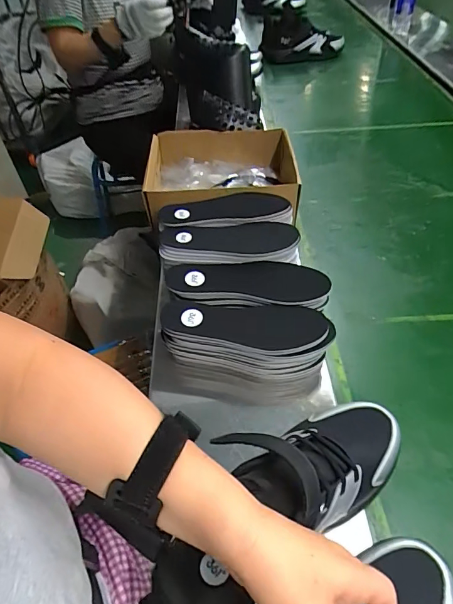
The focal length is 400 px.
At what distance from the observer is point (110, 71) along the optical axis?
1052 mm

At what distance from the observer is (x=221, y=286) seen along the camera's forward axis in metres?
0.545

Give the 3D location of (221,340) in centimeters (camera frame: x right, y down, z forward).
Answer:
(-0.7, 4.7, 49.2)

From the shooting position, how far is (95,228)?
1743 millimetres

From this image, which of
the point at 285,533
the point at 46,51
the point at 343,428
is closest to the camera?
the point at 285,533

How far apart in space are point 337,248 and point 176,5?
0.767m

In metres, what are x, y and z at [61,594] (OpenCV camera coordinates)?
(-0.096, 0.171, 0.233)

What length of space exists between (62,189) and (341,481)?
172.1 centimetres

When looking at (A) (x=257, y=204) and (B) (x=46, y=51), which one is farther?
(B) (x=46, y=51)

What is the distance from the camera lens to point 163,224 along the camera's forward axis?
602mm

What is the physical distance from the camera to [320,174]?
0.941m

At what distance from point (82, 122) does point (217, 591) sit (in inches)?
50.55

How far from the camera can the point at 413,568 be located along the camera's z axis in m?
0.335

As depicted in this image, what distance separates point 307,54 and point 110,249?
1012 mm

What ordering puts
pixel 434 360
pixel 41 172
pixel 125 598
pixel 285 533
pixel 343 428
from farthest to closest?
pixel 41 172
pixel 434 360
pixel 343 428
pixel 125 598
pixel 285 533

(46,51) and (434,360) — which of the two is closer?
(434,360)

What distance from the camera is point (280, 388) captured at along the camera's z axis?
0.538m

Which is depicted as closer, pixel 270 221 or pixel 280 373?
pixel 280 373

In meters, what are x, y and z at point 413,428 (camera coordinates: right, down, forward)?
(0.233, 0.157, 0.497)

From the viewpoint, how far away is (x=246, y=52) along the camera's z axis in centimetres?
75.9

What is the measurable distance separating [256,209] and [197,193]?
0.104 m

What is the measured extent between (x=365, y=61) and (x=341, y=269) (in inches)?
44.38

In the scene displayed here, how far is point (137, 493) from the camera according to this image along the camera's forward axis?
24.7 cm
